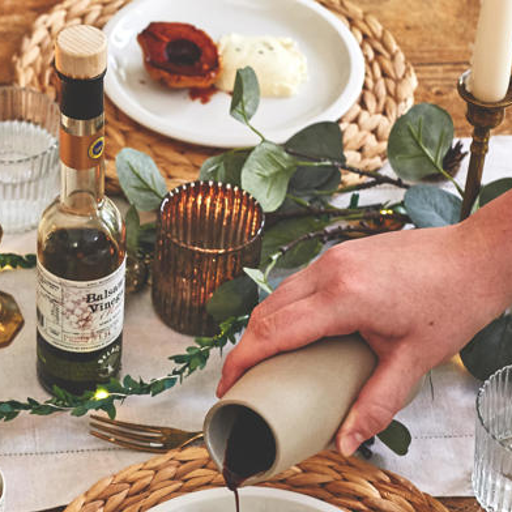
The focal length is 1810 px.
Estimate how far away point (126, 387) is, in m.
1.236
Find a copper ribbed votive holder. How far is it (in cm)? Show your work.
Pixel: (201, 250)
Edges: (171, 327), (227, 184)
Span in pixels = sqrt((227 - 171)**2 + (327 - 184)**2) = 154 px
Physical span ~ 10.9 cm
Distance from the camera = focal length * physical span / span in pixels = 1810 * 10.9 / 154 = 128.1 cm
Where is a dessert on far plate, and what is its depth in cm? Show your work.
Pixel: (220, 60)
Edges: (141, 48), (306, 69)
Span in pixels = sqrt((306 - 141)**2 + (69 - 48)**2) = 166 px
Physical span ~ 13.4 cm
Distance from the camera = focal length * physical span / span in pixels = 1810 * 13.4 / 166 = 146.1 cm
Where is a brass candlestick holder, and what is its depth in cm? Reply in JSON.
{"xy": [481, 133], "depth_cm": 120.9}
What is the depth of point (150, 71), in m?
1.457
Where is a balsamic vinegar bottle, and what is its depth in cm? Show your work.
Pixel: (81, 234)
Edges: (79, 391), (84, 25)
Span in pixels = sqrt((84 - 79)**2 + (391 - 25)**2) = 366 px
Physical span ~ 24.0 cm
Distance from the camera = focal length * physical span / span in pixels = 1810 * 24.0 / 366 = 118.7 cm
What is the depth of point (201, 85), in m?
1.449
